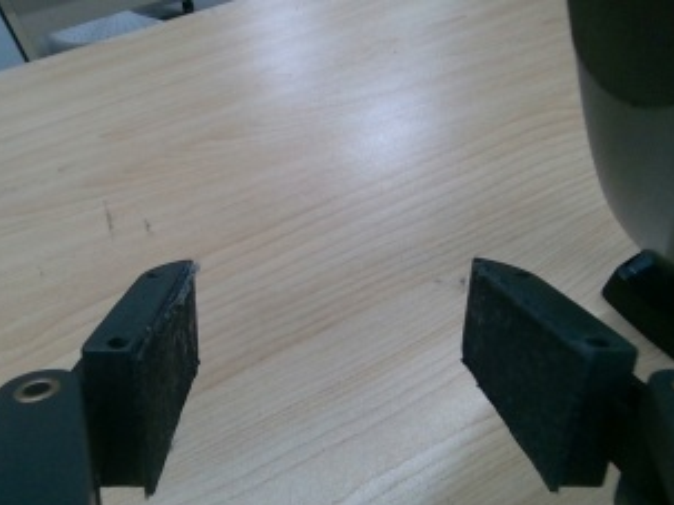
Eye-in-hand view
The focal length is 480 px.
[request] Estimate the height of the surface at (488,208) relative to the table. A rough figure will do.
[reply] Its height is 0 mm.
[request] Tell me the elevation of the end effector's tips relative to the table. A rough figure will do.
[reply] The tips are 95 mm up.
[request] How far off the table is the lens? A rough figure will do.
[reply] The camera is at 185 mm.
